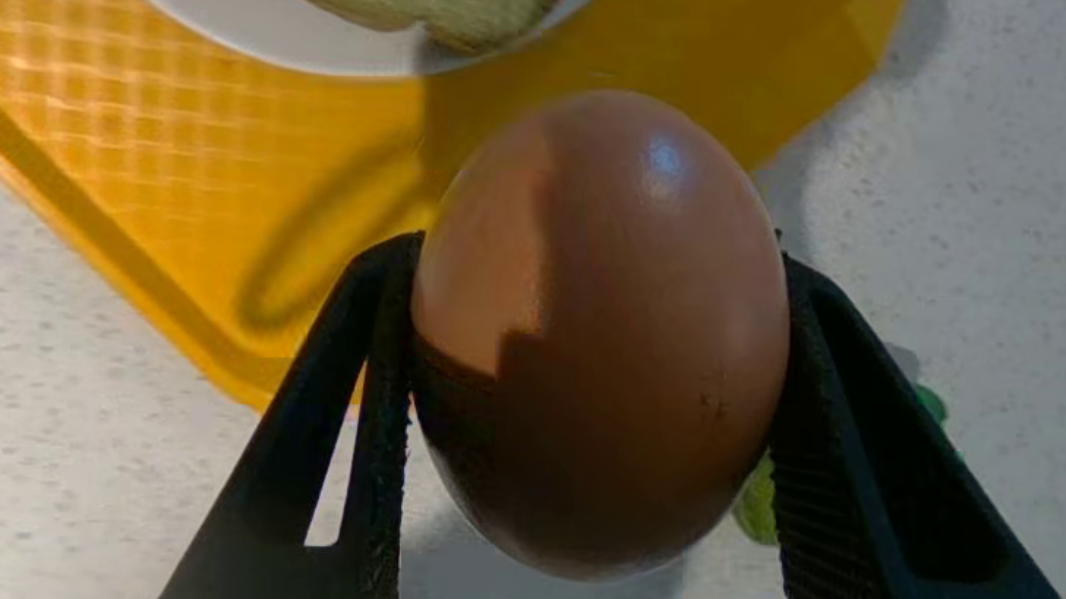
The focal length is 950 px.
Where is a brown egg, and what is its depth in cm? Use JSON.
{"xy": [602, 287], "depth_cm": 8.8}
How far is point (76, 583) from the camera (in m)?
0.35
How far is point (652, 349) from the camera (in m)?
0.09
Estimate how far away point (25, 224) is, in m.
0.30
